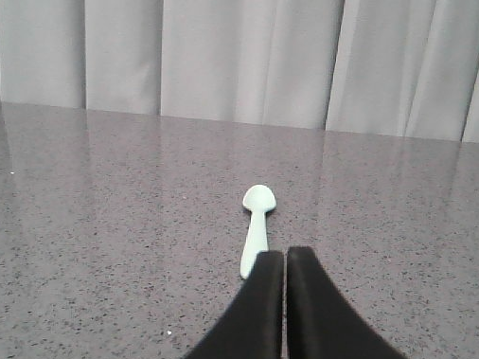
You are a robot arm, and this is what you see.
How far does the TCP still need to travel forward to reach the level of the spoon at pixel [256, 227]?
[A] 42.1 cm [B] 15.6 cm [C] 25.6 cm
[C]
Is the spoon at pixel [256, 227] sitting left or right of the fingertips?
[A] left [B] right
[A]
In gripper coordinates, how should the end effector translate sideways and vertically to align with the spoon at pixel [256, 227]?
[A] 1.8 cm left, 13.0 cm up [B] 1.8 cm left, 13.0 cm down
[B]
